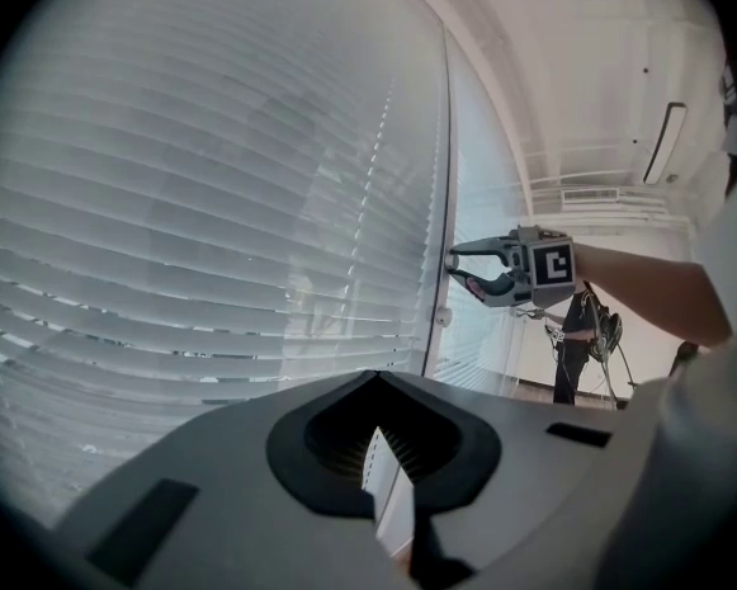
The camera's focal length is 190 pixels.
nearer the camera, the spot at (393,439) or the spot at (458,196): spot at (393,439)
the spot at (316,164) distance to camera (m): 0.172
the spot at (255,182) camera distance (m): 0.139
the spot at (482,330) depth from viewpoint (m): 0.515
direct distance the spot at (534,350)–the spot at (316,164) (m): 2.396
